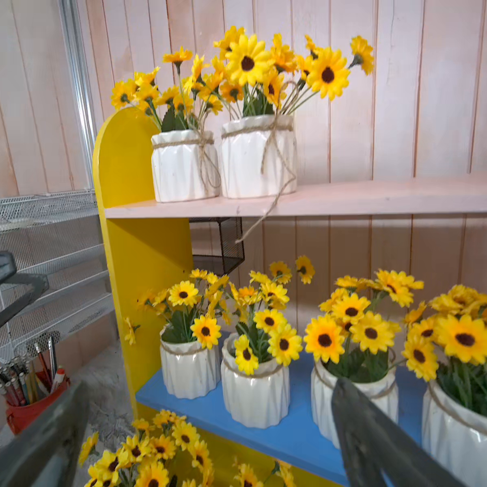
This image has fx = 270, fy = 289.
up/down move to align with the sunflower pot seen at (256, 396) (tool frame): Down 22.7 cm
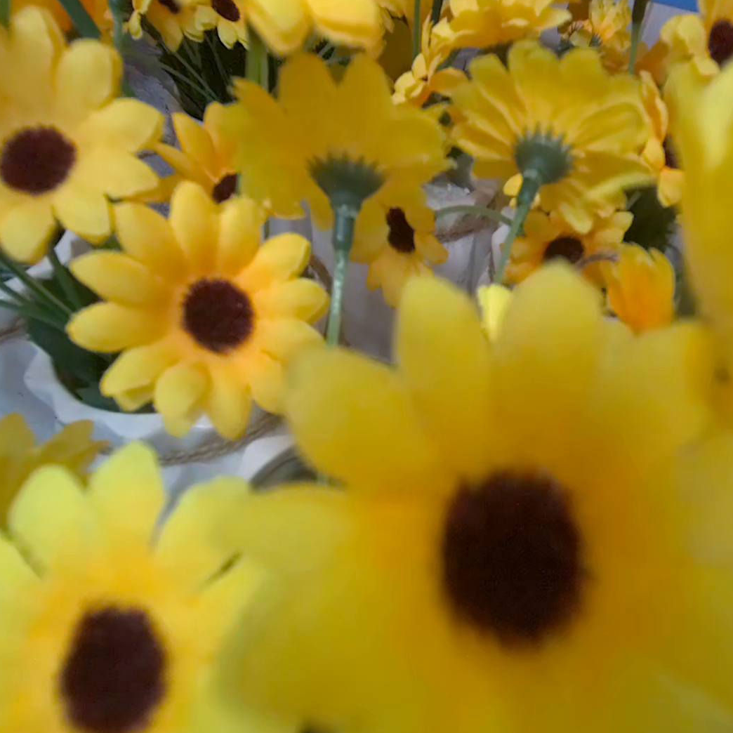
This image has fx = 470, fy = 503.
up/down move to align with the bloom seen at (209, 310) (tool frame): Up 6.0 cm
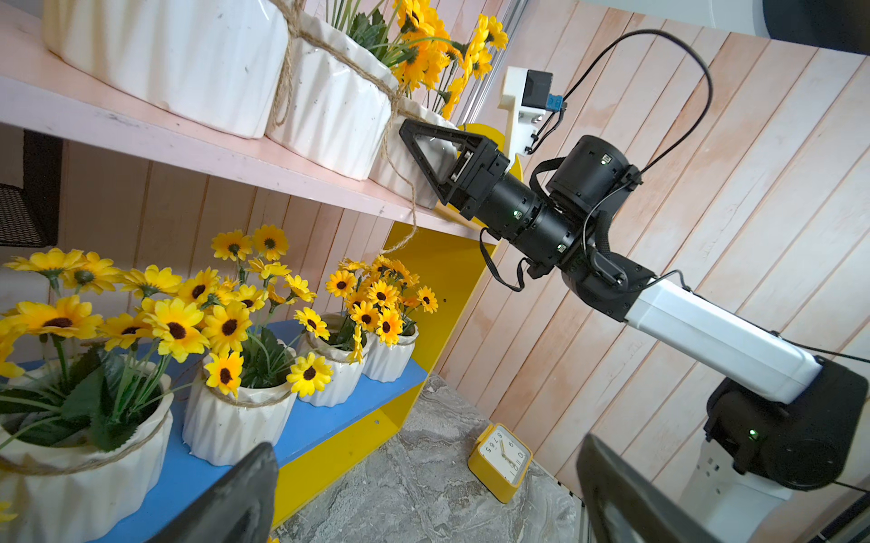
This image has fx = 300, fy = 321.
up/down move to align with the blue board seen at (188, 473) (tool frame): Down 16.8 cm
